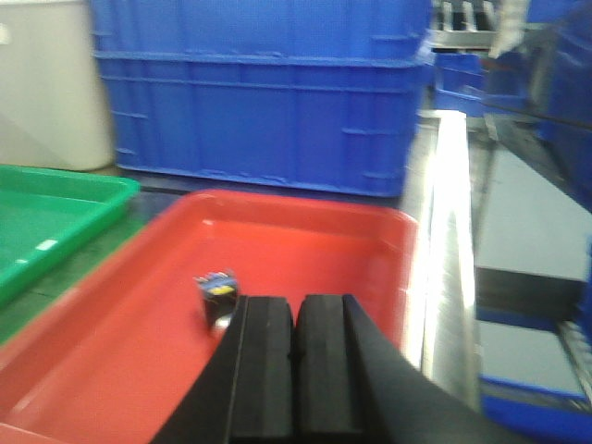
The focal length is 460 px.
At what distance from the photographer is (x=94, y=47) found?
595 millimetres

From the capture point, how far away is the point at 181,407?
77 millimetres

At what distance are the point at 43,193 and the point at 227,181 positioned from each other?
0.772 feet

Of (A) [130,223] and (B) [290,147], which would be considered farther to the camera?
(B) [290,147]

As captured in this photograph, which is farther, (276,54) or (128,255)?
(276,54)

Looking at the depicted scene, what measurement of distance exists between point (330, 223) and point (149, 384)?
0.784 feet

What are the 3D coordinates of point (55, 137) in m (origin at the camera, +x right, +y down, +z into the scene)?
(-0.334, -0.099, 0.641)

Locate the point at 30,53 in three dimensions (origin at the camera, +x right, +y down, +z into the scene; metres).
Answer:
(-0.335, -0.197, 0.583)

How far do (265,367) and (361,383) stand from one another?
0.02 m

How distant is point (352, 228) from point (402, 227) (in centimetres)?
5.5

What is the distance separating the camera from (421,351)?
31.8 centimetres

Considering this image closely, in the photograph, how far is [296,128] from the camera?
1.821 feet

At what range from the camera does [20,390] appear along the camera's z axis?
30.0 cm

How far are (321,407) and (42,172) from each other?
61.6 centimetres

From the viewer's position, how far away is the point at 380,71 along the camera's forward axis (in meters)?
0.49

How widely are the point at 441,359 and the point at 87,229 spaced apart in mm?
358

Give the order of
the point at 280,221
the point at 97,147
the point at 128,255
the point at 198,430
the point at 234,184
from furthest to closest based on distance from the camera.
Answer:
the point at 97,147, the point at 234,184, the point at 280,221, the point at 128,255, the point at 198,430

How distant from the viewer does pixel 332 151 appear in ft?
1.82

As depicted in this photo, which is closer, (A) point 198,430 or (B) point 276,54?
(A) point 198,430

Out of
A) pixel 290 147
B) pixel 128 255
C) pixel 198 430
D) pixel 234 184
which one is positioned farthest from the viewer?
pixel 234 184

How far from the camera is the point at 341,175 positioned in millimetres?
564

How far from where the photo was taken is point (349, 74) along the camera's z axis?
1.661 ft

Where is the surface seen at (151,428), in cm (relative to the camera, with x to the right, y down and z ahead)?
(-8.8, 13.4, 28.0)
